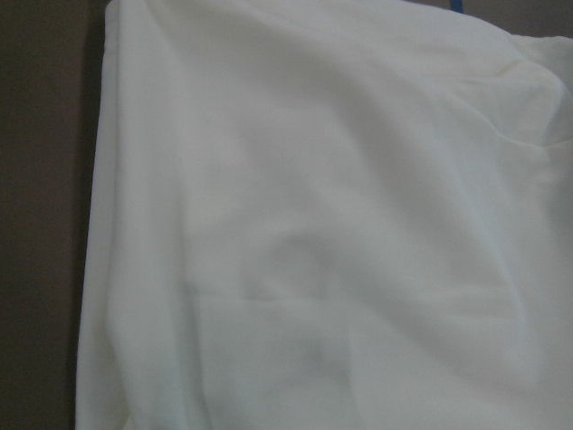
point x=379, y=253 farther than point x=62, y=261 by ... 3.2 centimetres
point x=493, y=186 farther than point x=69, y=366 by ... 8.4 centimetres
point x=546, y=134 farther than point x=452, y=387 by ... 6.5 centimetres
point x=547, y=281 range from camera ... 24.9 centimetres
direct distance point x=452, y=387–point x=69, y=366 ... 17.6 centimetres
